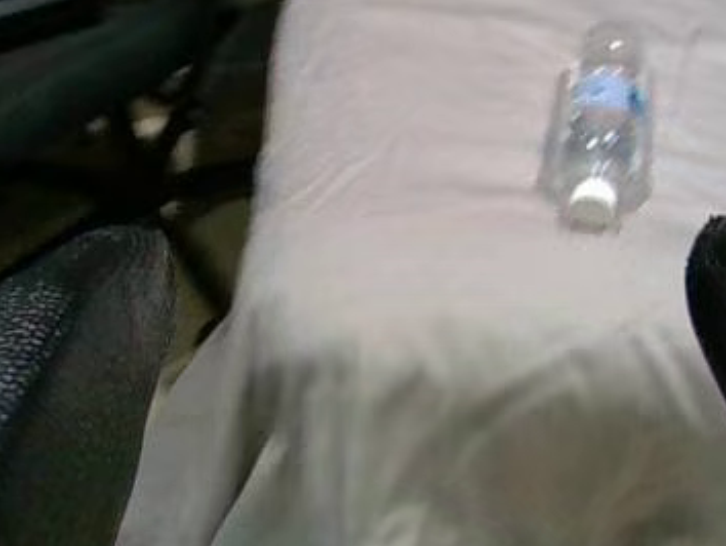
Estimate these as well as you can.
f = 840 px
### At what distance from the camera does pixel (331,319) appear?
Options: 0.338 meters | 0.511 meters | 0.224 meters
0.511 meters

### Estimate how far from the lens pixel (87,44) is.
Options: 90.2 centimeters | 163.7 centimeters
90.2 centimeters

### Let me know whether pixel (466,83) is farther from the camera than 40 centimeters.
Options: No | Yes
Yes

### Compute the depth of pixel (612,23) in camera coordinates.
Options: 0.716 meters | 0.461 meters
0.716 meters

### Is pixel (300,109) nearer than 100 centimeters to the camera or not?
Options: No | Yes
Yes

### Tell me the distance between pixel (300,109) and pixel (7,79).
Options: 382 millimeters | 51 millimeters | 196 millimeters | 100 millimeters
382 millimeters

